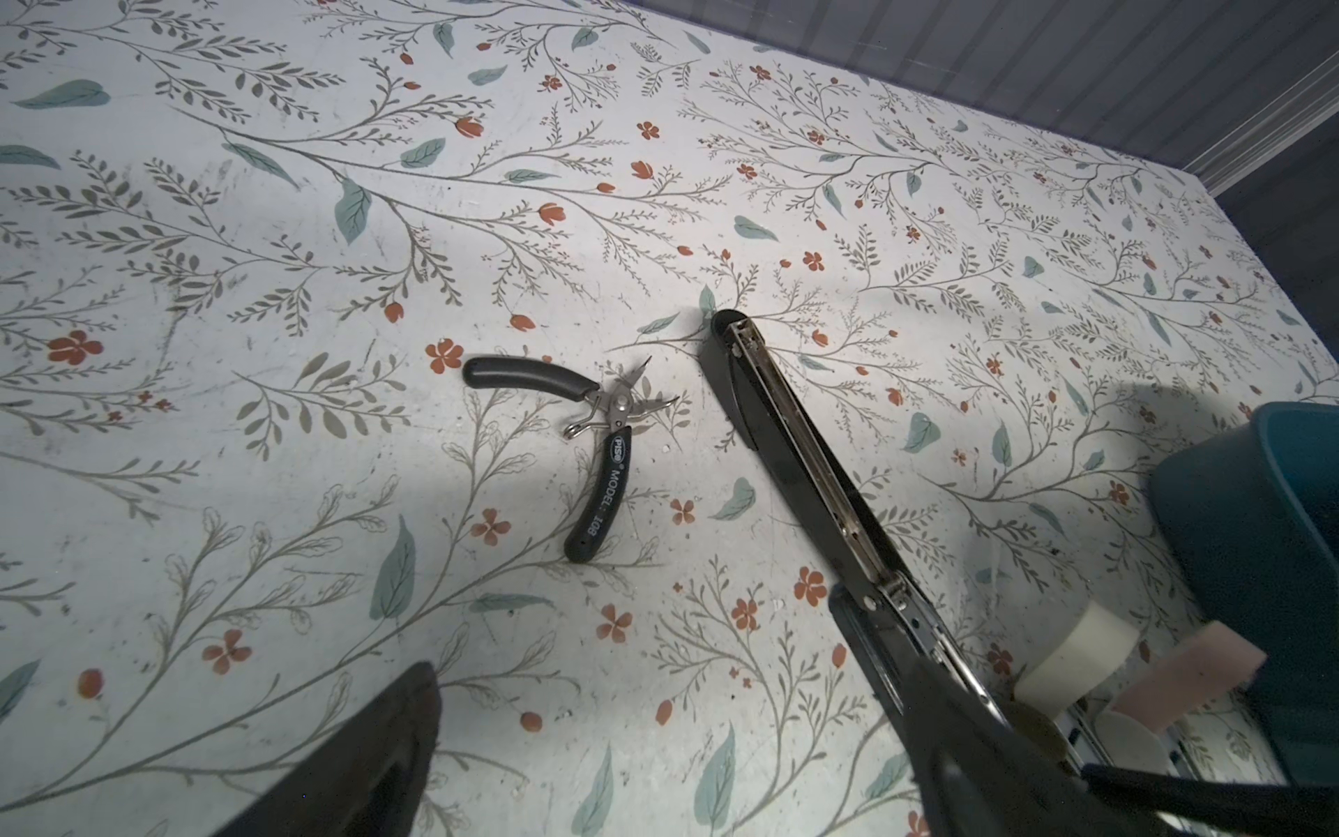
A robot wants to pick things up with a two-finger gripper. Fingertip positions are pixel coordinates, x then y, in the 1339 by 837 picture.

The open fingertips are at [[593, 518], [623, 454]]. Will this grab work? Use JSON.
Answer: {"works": false, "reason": "too_narrow"}

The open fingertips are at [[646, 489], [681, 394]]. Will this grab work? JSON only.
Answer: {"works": false, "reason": "slips"}

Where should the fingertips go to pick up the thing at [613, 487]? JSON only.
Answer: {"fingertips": [[547, 431], [641, 490]]}

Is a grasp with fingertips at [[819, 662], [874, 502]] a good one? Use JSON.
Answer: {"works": true}

